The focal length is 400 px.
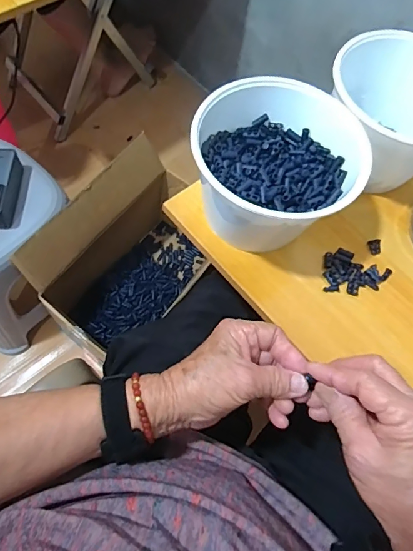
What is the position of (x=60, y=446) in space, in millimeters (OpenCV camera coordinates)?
(-113, 131, 309)

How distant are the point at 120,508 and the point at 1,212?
1.631 ft

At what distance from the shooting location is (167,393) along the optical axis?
33.5 cm

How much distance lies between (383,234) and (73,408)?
39.4 centimetres

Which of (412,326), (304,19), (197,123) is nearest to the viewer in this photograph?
(197,123)

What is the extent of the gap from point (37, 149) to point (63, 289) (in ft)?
1.780

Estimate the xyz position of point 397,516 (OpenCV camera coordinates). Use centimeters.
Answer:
(12.7, 16.2, 29.1)

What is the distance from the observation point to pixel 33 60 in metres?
1.107

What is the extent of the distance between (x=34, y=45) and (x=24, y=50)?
0.112 feet

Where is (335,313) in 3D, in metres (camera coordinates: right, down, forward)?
(0.135, 0.040, 0.445)

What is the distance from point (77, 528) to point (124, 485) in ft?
0.202

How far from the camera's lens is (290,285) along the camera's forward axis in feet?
1.499

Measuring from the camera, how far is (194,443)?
0.409 metres

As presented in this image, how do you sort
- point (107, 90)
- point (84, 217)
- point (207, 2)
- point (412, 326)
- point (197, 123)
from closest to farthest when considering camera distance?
1. point (197, 123)
2. point (412, 326)
3. point (84, 217)
4. point (207, 2)
5. point (107, 90)

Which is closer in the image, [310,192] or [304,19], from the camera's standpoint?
[310,192]

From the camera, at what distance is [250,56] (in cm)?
104.2

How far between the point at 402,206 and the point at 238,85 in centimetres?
26.0

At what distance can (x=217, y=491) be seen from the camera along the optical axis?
33.8cm

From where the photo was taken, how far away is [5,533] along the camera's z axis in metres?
0.244

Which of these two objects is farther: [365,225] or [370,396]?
[365,225]

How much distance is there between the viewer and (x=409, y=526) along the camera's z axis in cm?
28.7

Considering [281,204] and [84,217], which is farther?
[84,217]

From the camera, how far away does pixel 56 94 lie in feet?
3.804
